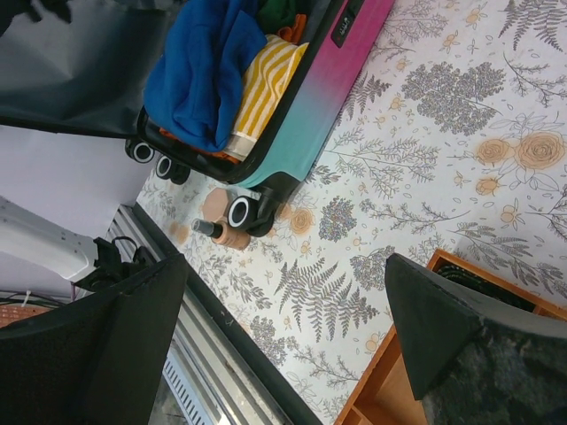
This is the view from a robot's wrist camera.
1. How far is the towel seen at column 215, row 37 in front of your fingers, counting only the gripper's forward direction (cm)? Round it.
About 42 centimetres
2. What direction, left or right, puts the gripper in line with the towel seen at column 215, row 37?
Left
